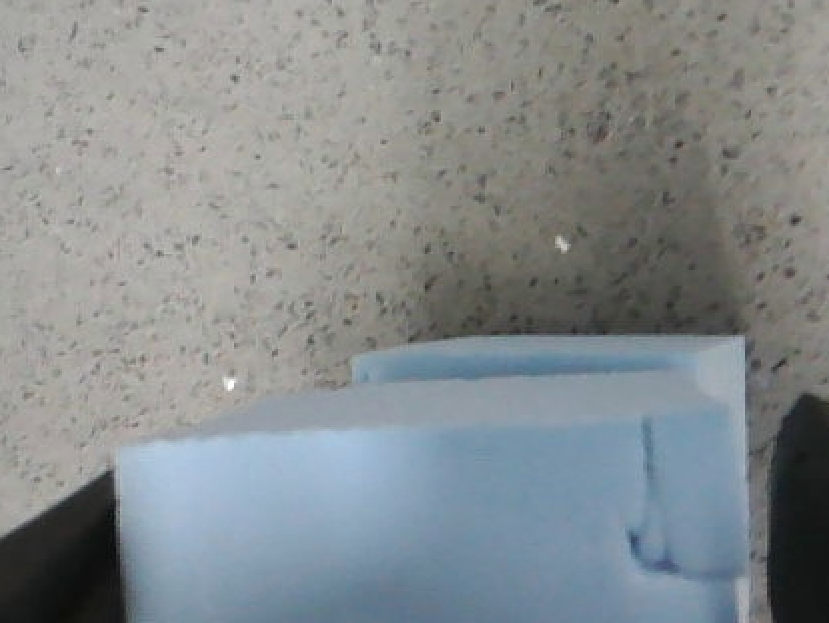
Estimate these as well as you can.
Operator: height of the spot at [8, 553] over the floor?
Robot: 14.1 cm
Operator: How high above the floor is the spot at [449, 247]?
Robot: 0.0 cm
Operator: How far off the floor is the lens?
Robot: 20.4 cm
